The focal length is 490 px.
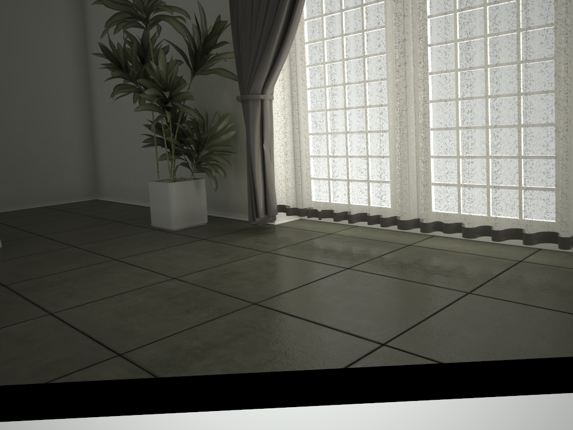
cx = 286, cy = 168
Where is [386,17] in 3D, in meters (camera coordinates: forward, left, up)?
(2.81, -0.57, 0.86)

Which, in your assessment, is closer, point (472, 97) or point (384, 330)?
point (384, 330)

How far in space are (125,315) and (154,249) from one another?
1.12m

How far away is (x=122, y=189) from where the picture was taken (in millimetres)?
5357

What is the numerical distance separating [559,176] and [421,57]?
91 cm

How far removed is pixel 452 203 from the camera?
2.65 meters

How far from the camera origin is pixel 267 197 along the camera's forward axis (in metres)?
3.36

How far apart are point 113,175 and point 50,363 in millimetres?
4125

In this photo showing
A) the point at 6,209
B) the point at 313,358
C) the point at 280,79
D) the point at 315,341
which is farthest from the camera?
the point at 6,209

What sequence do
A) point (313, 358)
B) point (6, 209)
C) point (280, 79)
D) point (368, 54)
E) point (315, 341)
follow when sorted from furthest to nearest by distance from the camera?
point (6, 209) > point (280, 79) > point (368, 54) > point (315, 341) > point (313, 358)

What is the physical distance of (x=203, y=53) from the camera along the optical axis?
138 inches

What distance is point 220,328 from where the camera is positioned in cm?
176

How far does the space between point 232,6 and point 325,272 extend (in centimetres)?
208

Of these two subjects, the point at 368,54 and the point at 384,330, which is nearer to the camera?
the point at 384,330

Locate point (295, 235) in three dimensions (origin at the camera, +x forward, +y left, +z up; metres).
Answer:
(3.25, -0.06, -0.45)

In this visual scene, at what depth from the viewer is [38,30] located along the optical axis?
17.4 feet

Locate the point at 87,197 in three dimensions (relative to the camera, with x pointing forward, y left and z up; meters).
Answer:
(5.72, 2.31, -0.34)

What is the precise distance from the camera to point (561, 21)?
2.18m

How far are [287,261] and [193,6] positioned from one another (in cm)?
254

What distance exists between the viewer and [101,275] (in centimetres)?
254

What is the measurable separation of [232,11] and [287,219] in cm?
159

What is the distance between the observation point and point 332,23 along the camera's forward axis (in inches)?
120

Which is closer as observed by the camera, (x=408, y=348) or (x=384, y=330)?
(x=408, y=348)
